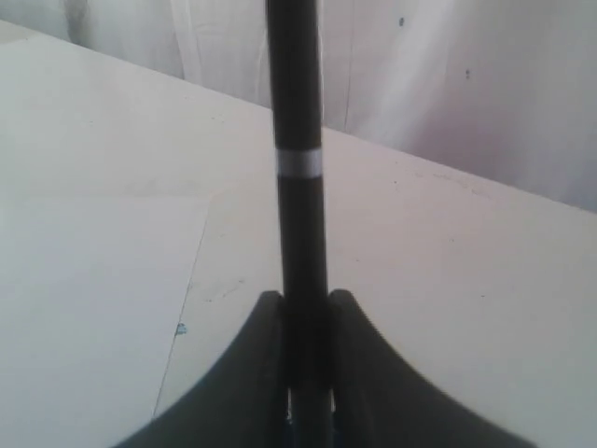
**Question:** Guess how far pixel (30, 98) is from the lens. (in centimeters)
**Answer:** Roughly 78.8 centimeters.

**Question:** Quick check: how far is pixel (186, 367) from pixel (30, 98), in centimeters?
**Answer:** Roughly 64.7 centimeters.

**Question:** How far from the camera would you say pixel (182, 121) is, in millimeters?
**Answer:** Roughly 708 millimeters.

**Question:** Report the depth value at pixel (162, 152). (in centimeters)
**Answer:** Roughly 62.8 centimeters.

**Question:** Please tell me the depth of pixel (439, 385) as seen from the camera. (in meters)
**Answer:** Roughly 0.338 meters.

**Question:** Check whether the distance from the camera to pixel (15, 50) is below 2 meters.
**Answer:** Yes.

